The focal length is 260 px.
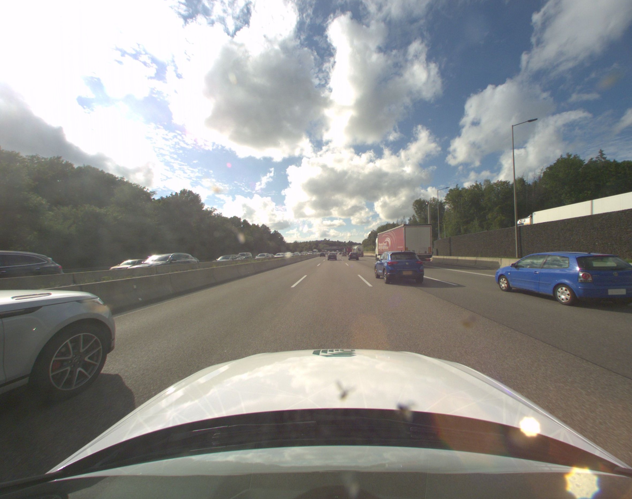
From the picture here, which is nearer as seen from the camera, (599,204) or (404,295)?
(404,295)

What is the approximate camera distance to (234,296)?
944cm

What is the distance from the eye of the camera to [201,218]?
221 ft

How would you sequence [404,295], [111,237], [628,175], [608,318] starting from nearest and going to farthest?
1. [608,318]
2. [404,295]
3. [111,237]
4. [628,175]

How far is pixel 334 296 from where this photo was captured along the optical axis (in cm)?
891

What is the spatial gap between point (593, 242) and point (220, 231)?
251 feet

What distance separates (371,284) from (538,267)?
6133 mm

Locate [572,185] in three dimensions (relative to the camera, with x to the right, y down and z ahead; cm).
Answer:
(6348, -1568, 6084)

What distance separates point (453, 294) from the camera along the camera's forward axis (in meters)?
8.61

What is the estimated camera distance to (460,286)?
10.4 meters

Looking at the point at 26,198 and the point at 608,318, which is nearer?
the point at 608,318

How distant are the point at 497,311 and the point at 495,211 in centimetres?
8458

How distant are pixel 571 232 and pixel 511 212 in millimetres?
69628

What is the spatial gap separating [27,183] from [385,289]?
43009 mm

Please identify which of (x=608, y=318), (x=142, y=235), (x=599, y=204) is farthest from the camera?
(x=142, y=235)

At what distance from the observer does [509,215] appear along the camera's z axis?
72.6 meters

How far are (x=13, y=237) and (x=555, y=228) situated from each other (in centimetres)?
5182

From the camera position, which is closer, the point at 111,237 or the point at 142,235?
the point at 111,237

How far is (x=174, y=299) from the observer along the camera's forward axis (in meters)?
9.11

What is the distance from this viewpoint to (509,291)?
887 cm

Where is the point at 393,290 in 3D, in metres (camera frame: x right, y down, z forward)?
(3.03, 1.56, 9.94)

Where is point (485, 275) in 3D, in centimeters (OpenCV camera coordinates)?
(1008, 151, 1489)

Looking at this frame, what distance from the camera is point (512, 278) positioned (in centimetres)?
868
